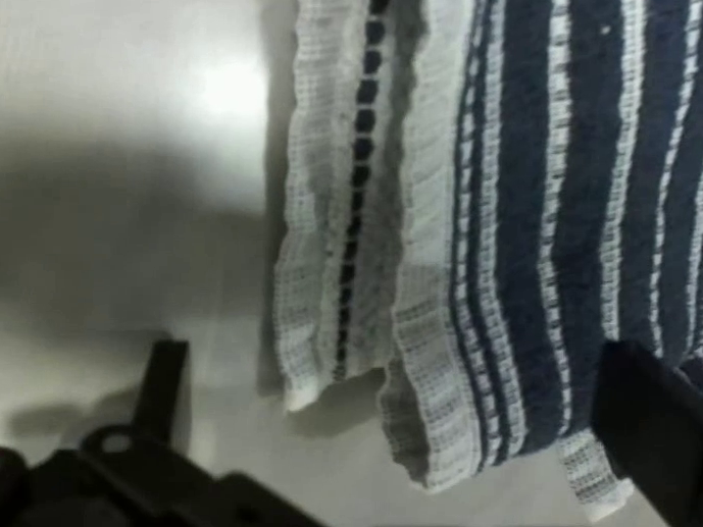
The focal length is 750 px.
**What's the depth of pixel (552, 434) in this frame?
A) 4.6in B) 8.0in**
B) 8.0in

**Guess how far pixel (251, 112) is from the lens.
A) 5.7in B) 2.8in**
A) 5.7in

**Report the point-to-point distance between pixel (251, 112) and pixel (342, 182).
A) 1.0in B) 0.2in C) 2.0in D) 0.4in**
A) 1.0in

